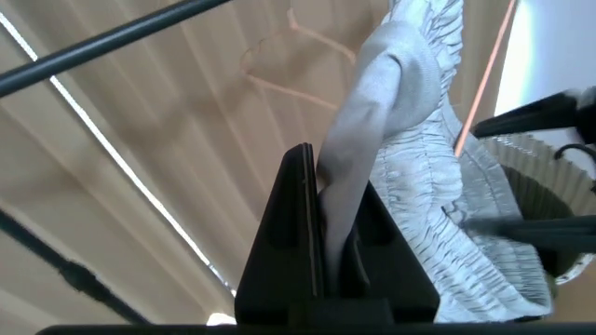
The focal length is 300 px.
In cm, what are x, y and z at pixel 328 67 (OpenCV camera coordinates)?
(8.7, -25.7, 77.1)

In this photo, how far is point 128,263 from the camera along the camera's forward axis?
0.791 meters

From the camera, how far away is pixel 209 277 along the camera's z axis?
3.177 ft

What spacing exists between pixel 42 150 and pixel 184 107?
0.273 meters

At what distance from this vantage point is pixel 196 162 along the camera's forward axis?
0.727 meters

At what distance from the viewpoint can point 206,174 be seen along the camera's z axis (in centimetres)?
76.0

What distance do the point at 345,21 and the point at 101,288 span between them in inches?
29.40

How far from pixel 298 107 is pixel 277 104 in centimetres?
6.2

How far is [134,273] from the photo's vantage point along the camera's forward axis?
817 millimetres

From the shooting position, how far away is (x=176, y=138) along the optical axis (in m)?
0.671

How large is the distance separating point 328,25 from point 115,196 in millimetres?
634

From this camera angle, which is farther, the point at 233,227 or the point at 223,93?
the point at 233,227

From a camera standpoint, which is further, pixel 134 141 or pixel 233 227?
pixel 233 227

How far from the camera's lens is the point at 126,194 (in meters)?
0.698

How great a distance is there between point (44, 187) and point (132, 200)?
6.58 inches

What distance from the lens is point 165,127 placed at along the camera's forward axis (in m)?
0.646

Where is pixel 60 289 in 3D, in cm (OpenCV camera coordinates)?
(-57.7, 30.2, 74.1)

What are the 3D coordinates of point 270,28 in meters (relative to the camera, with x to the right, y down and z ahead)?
(-0.051, -0.301, 0.650)

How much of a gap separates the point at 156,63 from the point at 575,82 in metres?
1.296

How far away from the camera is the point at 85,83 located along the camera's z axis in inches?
21.04

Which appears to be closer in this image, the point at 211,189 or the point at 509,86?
the point at 211,189

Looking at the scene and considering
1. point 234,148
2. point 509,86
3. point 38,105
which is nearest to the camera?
point 38,105

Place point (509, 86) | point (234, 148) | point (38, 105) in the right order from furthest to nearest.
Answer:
point (509, 86), point (234, 148), point (38, 105)
